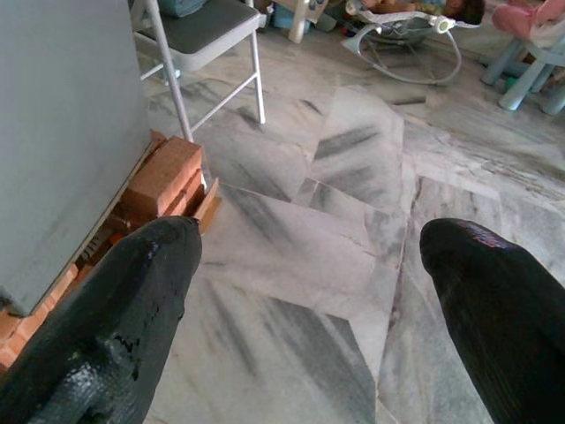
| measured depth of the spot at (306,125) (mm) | 1358 |
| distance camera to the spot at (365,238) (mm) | 1045 |
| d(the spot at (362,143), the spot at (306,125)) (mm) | 220 |
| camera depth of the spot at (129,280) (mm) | 63 |
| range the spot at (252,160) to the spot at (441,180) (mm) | 686 |
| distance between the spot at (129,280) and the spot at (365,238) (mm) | 1022 |
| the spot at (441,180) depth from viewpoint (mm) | 1290 |
